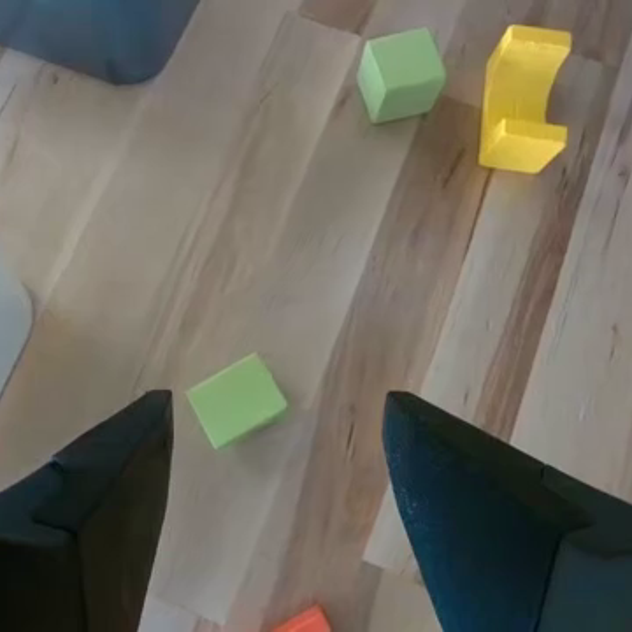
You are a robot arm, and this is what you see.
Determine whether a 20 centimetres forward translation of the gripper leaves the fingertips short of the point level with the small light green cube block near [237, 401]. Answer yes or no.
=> no
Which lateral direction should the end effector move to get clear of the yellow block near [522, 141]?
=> left
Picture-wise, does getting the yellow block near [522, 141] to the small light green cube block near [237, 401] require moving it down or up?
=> down
